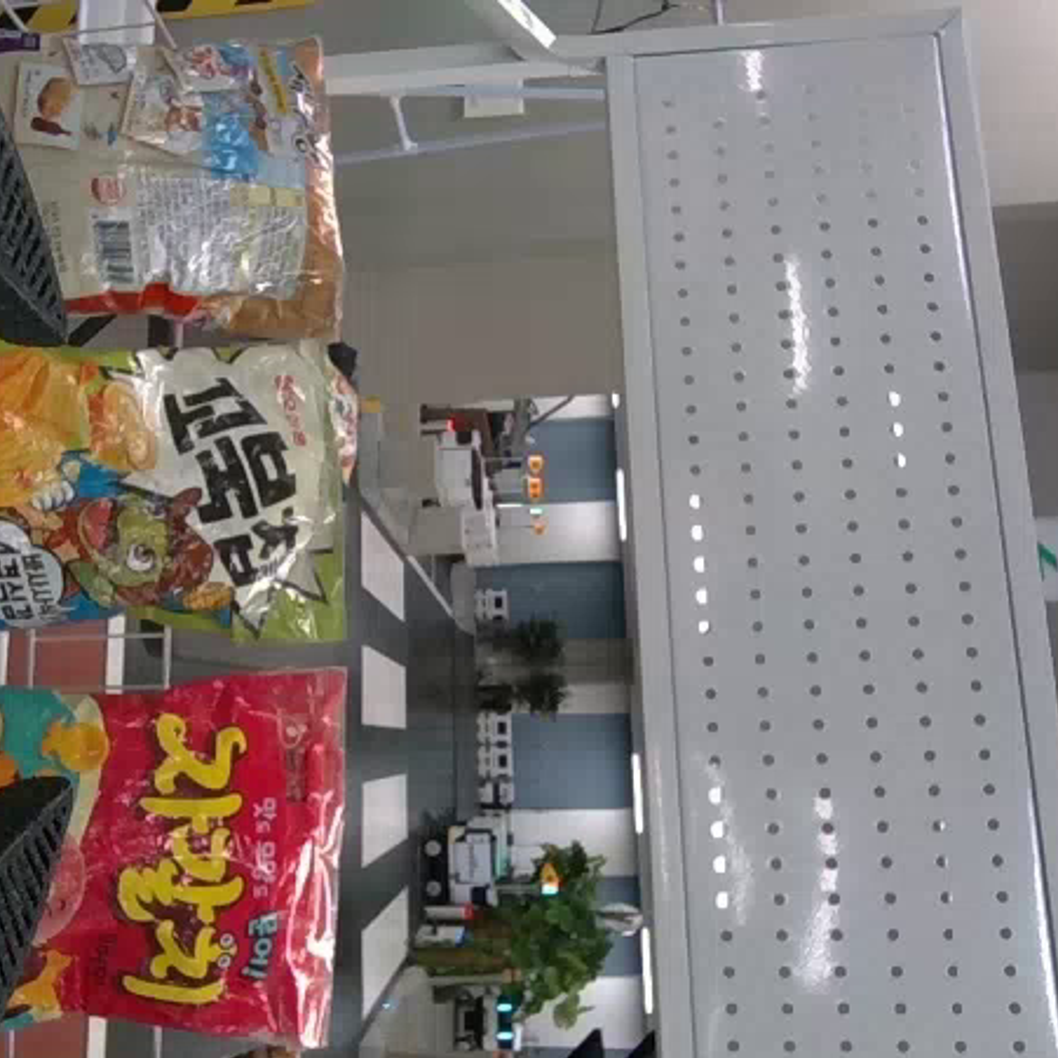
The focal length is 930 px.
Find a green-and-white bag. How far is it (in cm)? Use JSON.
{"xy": [111, 493], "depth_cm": 42.8}
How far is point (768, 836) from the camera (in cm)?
43.1
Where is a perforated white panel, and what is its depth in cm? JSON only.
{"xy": [815, 566], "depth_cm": 45.2}
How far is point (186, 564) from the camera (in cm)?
44.3
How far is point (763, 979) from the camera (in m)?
0.420
